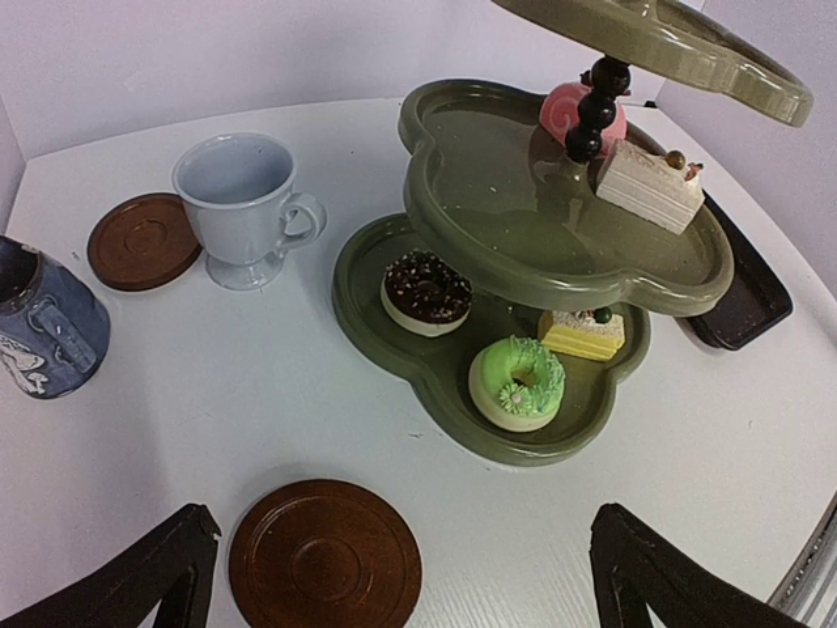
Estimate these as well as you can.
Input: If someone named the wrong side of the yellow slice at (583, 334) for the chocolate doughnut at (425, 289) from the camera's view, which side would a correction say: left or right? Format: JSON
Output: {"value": "left"}
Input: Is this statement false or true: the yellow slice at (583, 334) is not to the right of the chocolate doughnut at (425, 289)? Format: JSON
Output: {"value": "false"}
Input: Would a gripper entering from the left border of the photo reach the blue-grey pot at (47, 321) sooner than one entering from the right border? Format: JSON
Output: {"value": "yes"}
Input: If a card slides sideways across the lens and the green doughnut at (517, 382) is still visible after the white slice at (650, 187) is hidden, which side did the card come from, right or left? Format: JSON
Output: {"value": "right"}
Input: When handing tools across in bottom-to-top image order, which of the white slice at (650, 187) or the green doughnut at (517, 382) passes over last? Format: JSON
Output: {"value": "the white slice"}
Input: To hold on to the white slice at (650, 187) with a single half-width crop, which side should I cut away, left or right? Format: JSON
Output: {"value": "left"}
